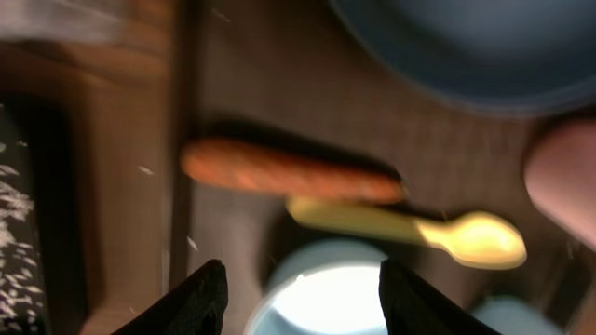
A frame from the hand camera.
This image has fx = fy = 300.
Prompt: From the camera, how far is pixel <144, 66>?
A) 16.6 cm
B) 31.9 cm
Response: A)

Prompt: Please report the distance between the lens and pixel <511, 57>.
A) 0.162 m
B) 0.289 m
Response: A)

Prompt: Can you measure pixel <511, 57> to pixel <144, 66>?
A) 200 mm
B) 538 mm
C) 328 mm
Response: A)

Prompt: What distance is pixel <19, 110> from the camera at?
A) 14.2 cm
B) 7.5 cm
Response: A)

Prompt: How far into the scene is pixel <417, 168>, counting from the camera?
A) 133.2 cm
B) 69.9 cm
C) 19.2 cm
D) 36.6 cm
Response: C)

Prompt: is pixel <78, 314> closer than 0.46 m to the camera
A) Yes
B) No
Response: A)

